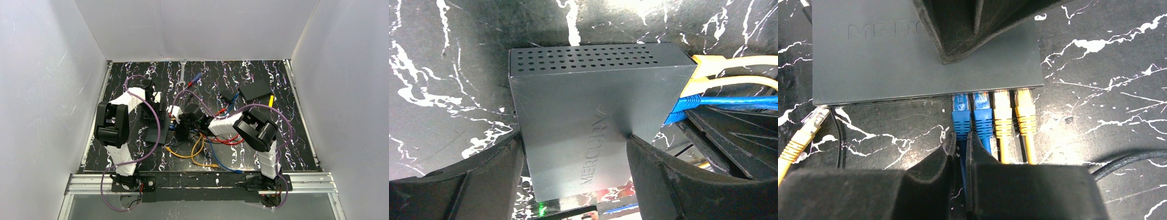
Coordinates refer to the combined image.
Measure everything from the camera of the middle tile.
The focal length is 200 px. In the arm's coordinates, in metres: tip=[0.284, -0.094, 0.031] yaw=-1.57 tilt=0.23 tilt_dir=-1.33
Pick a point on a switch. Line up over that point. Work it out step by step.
Switch: pixel (581, 105)
Spot straight below the gripper: (576, 135)
Error right in the image ≈ 0.001 m
Error up in the image ≈ 0.043 m
Image right, in the arm's axes = (cos(yaw), sin(yaw)) = (cos(-1.57), sin(-1.57)) = (0.001, -1.000)
Image up, in the arm's axes = (-sin(yaw), cos(yaw)) = (1.000, 0.001)
Move = error right × image right + error up × image up = 0.001 × (0.001, -1.000) + 0.043 × (1.000, 0.001) = (0.043, -0.001) m
New position = tip + move = (0.284, -0.094) + (0.043, -0.001) = (0.327, -0.095) m
Distance to move = √(0.043² + (-0.001)²) = 0.043 m
Already lined up (within 0.02 m)? 0.043 ≥ 0.02, so no
